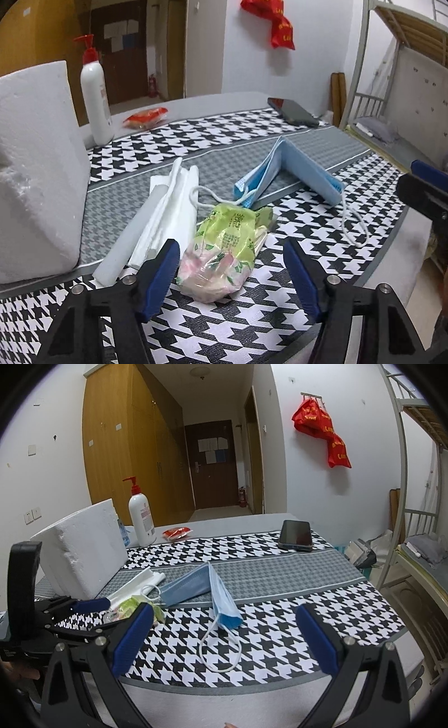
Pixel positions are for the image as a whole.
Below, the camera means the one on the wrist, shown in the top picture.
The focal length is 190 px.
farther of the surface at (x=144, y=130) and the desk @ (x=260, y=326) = surface at (x=144, y=130)
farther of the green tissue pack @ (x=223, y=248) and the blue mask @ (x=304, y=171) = blue mask
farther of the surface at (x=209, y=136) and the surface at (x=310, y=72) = surface at (x=310, y=72)
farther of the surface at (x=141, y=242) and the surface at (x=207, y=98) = surface at (x=207, y=98)
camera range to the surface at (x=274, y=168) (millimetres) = 209
